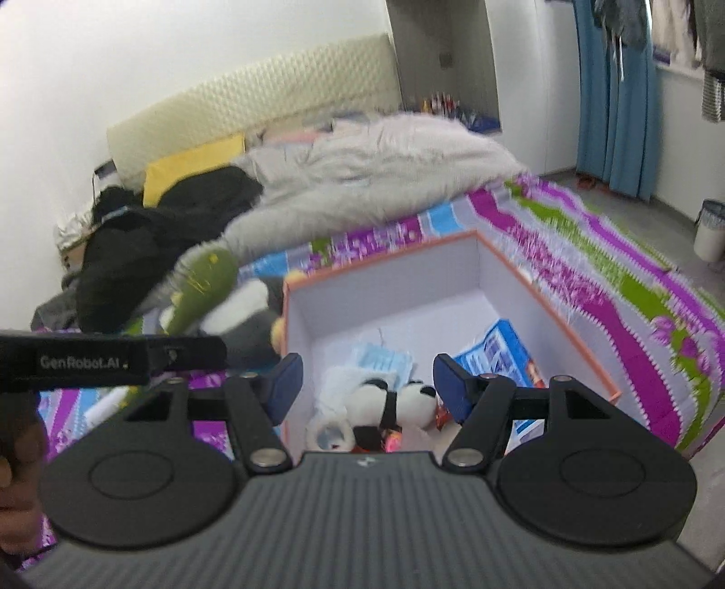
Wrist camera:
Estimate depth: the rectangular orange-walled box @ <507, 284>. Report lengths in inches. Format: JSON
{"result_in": 17.0}
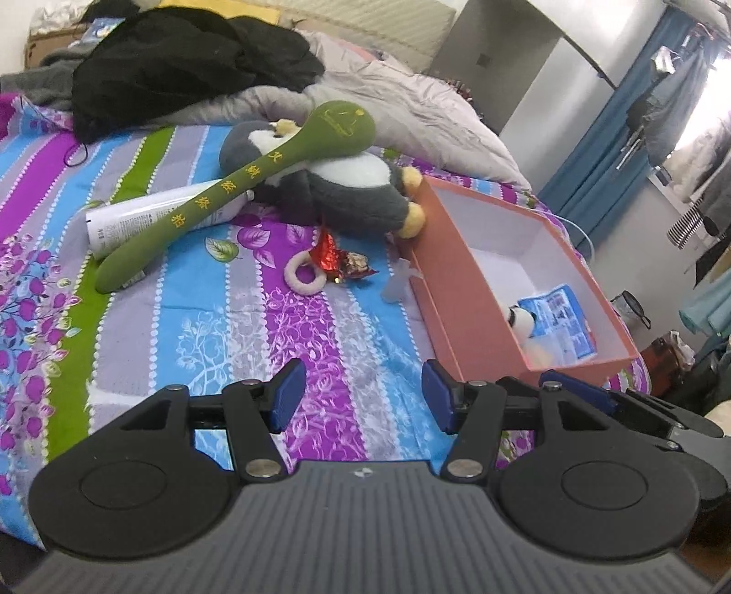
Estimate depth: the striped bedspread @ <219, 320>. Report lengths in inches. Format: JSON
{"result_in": 13.3}
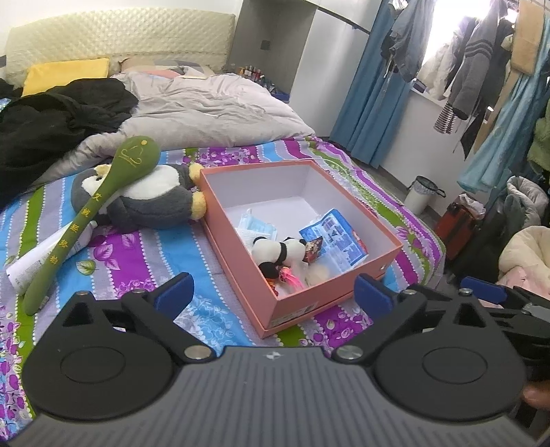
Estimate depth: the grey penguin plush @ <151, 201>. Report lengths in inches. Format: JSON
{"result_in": 18.1}
